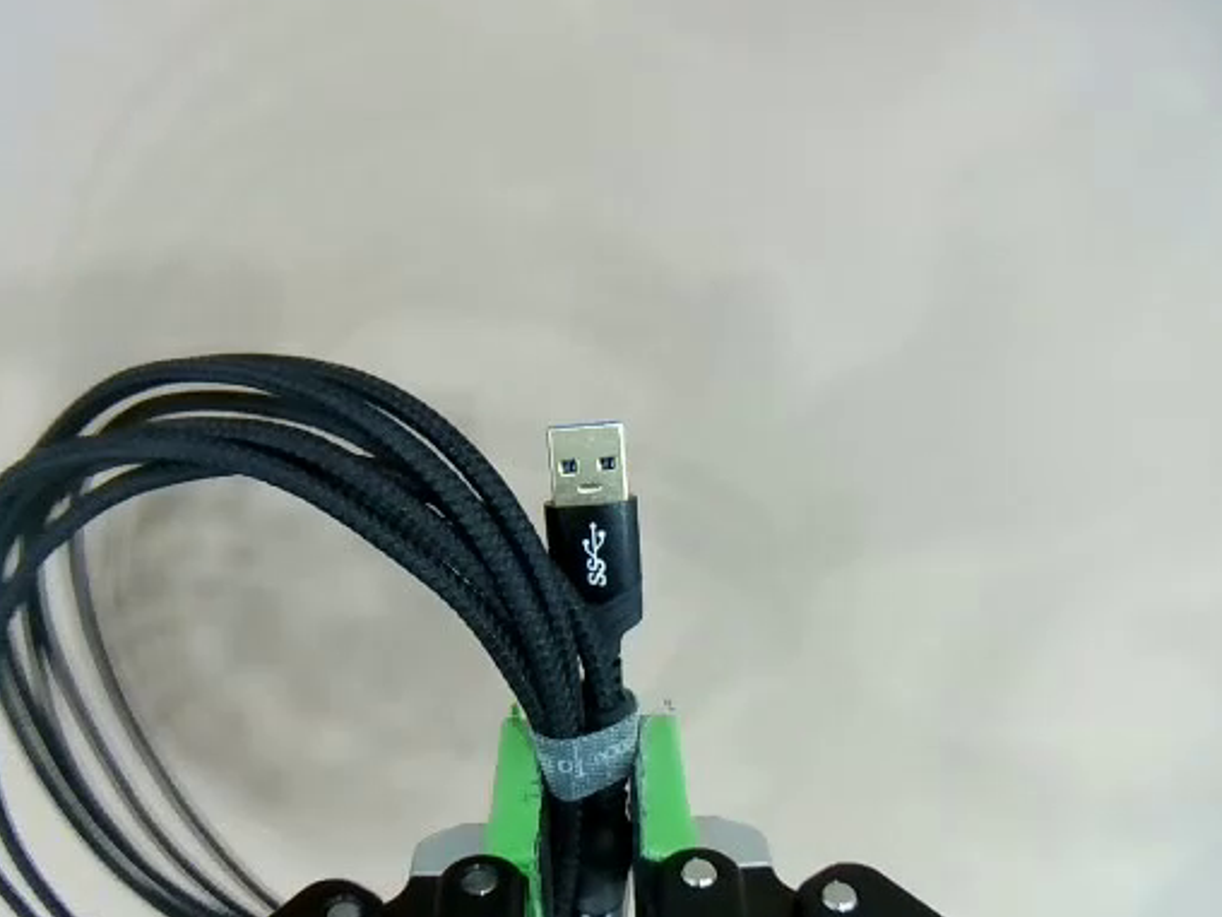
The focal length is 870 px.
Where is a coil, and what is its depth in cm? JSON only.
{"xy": [304, 472], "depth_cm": 12.3}
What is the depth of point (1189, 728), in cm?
22.8
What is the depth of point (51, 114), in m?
0.16
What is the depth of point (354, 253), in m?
0.17
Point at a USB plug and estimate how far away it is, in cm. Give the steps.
Location: (595, 506)
Endpoints: (583, 423), (602, 630)
Size in pixels = √((602 - 583)² + (630 - 423)²) = 208 px
Real size ≈ 3.1 cm
Depth = focal length · real size / size in pixels = 870 · 3.1 / 208 = 13.0 cm
